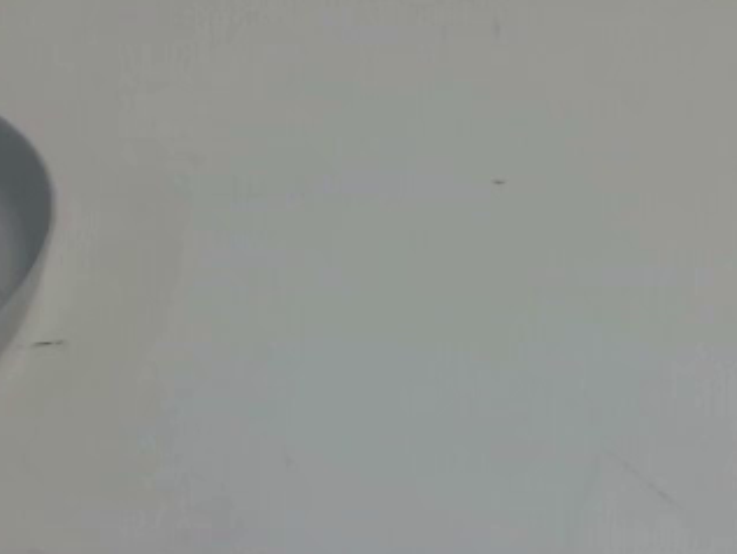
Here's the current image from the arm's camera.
Operator: How far are the surface at (575, 124) and the surface at (242, 136) from each other (centimeters)?
Robot: Roughly 10.5cm
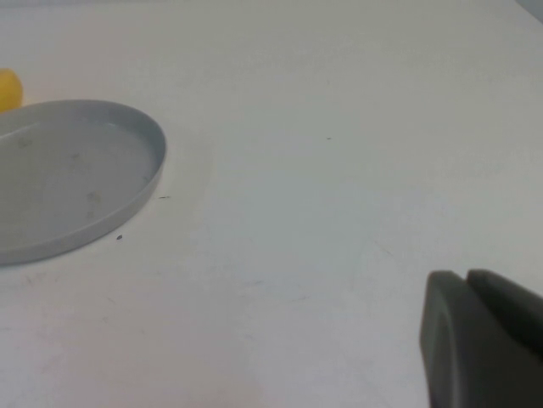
Operator: How far are the grey plate seen at (69, 178) and the surface at (116, 271) from each other (centimeters)?
Robot: Roughly 10.7cm
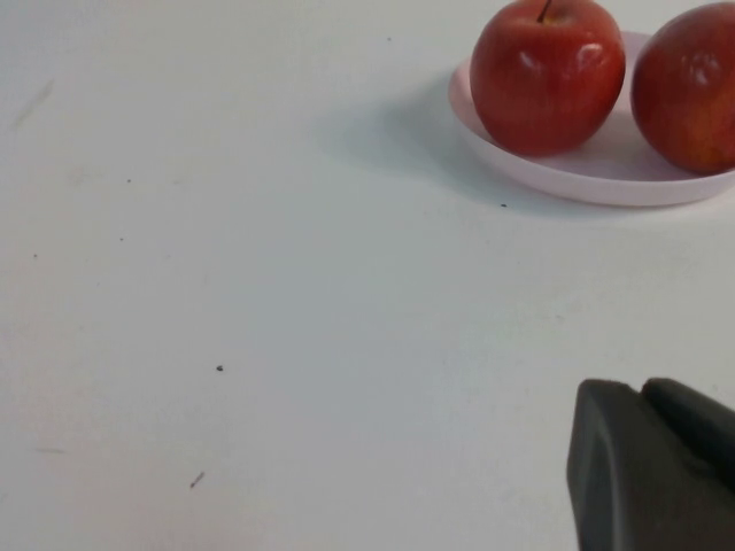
Operator: How far are the pink plate seen at (574, 177) and the apples seen at (548, 75) from each other (centimeters)?
Robot: Roughly 5.1cm
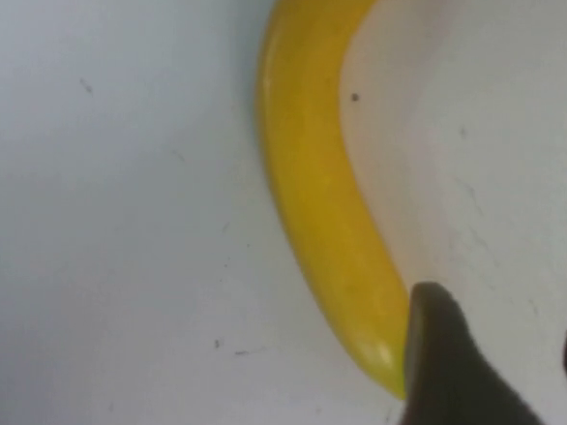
Operator: How far are the banana seen at (313, 188) and the surface at (329, 400) from each other (centimeters)?
Robot: Roughly 9.7cm
